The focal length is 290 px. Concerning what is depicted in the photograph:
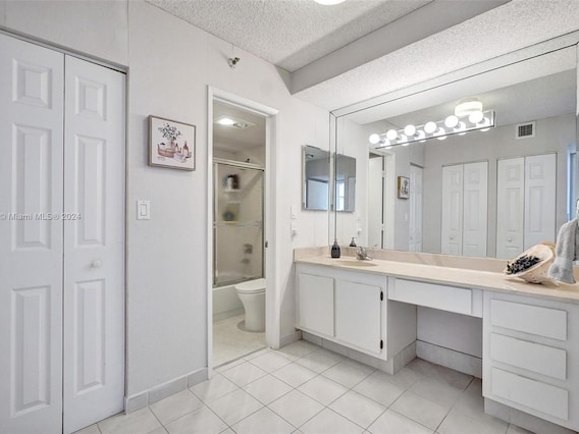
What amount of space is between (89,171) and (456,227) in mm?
2536

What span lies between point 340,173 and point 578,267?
1.89 m

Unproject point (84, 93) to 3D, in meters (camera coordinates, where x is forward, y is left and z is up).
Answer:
(1.54, 1.14, 0.69)

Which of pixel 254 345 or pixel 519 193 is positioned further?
pixel 254 345

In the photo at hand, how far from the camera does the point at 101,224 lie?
1.61 meters

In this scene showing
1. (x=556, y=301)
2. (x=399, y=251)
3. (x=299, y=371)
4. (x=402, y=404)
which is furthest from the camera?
(x=399, y=251)

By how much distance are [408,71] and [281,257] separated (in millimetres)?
1799

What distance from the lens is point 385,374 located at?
2191 millimetres

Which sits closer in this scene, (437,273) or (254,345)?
(437,273)

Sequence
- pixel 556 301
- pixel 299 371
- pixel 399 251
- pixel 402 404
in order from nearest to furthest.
pixel 556 301, pixel 402 404, pixel 299 371, pixel 399 251

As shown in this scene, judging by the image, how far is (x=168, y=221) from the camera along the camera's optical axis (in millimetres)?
1847

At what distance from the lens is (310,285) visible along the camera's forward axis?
260 cm

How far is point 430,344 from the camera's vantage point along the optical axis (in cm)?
241

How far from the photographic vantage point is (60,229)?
147cm

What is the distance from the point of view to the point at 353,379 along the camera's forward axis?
2.11 m

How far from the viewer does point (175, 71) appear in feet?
6.16

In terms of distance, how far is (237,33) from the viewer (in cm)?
207

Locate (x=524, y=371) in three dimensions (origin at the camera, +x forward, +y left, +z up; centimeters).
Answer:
(159, -124, -82)

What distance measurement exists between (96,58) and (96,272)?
1.20 metres

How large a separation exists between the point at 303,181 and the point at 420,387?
1.86 m

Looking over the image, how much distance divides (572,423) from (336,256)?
5.88 ft

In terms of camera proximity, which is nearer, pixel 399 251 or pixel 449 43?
pixel 449 43

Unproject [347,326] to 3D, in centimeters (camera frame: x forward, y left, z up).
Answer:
(232, -45, -87)
